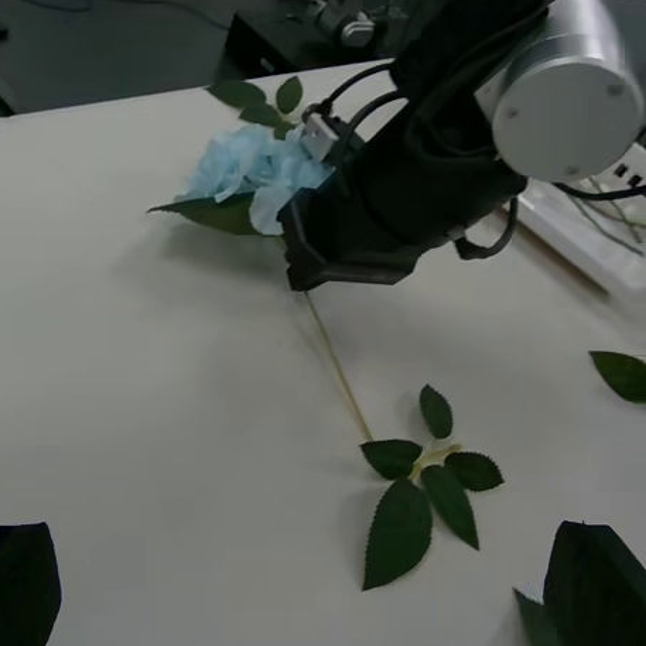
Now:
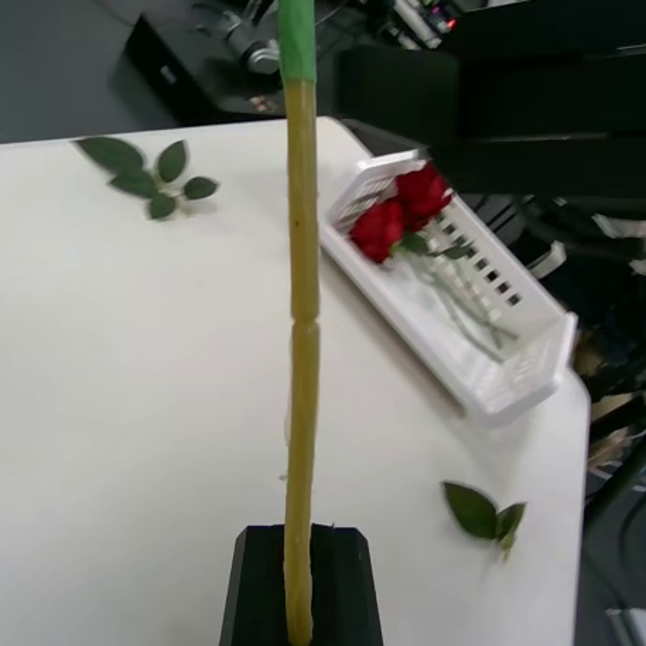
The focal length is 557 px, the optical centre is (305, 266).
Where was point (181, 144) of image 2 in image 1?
[294, 80]
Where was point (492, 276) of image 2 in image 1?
[621, 171]
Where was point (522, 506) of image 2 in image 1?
out of view
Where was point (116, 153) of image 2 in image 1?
[241, 93]
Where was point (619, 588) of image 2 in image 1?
out of view
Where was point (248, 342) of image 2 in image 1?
hidden
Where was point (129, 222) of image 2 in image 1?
hidden
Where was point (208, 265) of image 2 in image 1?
hidden
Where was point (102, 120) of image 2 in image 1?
hidden
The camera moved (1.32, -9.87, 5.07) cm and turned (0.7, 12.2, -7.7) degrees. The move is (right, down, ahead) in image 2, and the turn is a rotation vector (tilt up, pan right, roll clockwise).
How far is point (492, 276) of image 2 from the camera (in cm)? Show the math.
Same point in image 1: (621, 171)
Lens distortion: small
Without the rotation = (621, 171) rotated by (-0.7, -12.2, 7.7) degrees = (487, 218)
Disparity in y = 218 - 276 = -58 px
Pixels from centre = 218 - 266 = -48 px
Depth = (focal length · move down - pixels from centre · move ahead) / disparity = (557 · (-9.87) - (-48) · 5.07) / (-58) = (-5497.59 - (-243.36)) / (-58) = -5254.23 / (-58) = 90.6 cm
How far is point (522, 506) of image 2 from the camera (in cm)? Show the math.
Same point in image 1: out of view, so can't triangulate
Estimated depth ≈ 59.7 cm
